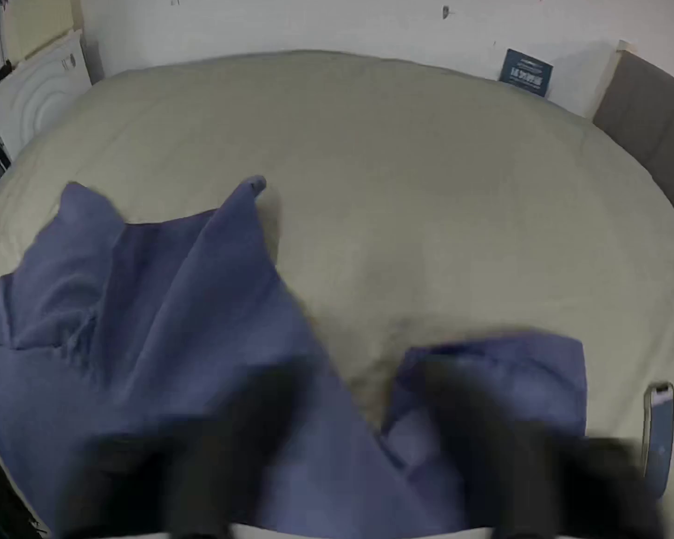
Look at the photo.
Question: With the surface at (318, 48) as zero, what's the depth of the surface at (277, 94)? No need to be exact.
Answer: I'd say -26 cm.

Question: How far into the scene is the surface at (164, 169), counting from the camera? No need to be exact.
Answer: The camera is 27 cm from the surface at (164, 169).

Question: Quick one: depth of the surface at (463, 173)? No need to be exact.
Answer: Depth: 27 cm.

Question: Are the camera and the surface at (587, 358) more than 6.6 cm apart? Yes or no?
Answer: yes

